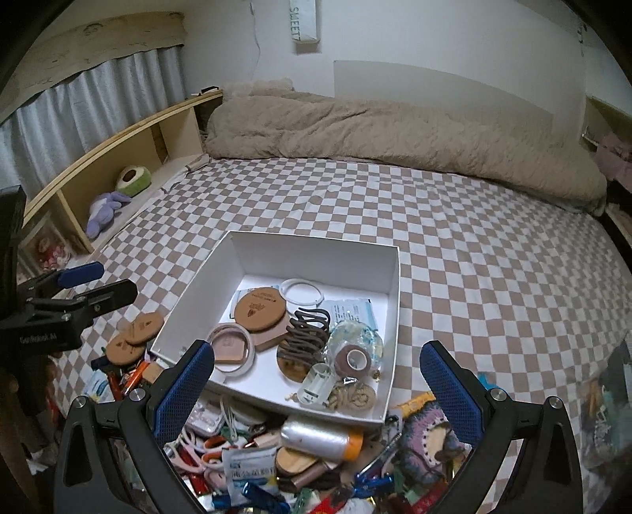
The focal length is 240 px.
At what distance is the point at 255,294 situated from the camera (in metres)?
0.442

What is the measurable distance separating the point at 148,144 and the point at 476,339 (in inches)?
56.24

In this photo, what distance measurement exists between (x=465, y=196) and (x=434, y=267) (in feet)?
1.273

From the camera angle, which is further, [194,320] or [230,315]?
[230,315]

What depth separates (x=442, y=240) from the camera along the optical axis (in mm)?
543

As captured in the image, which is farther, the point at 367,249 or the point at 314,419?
the point at 367,249

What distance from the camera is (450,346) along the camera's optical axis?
35.9 centimetres

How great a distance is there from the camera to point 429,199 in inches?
26.24

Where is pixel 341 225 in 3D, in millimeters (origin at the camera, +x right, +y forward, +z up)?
(59, 599, 116)

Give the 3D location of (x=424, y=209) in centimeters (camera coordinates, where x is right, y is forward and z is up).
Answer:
(30.2, 63.5, 17.9)

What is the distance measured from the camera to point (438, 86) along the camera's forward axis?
30.50 inches

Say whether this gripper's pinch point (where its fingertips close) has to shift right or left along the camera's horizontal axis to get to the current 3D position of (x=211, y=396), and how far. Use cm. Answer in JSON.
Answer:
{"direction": "left", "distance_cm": 15.2}

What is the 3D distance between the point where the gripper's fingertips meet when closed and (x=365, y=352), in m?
0.209

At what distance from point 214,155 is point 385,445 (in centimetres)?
115.9

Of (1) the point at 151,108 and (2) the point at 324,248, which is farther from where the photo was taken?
(1) the point at 151,108

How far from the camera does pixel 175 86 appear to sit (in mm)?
890

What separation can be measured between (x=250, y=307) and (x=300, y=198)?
0.405m

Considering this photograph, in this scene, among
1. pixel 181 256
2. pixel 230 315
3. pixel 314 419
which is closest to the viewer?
pixel 314 419

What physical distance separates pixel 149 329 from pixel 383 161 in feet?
2.944

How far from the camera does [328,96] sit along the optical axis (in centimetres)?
96.0

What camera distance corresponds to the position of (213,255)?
39.8 centimetres

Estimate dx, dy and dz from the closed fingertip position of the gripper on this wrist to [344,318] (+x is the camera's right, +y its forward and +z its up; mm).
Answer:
(43, 278, -41)

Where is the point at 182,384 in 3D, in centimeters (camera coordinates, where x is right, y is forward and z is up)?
(-5.1, 7.5, -4.3)

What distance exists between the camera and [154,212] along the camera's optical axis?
2.288 ft

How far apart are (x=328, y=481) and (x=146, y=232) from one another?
0.793 m

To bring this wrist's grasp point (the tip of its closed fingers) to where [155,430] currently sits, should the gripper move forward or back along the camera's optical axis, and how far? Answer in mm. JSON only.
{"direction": "back", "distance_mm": 76}

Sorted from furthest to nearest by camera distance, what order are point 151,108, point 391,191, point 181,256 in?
point 151,108, point 391,191, point 181,256
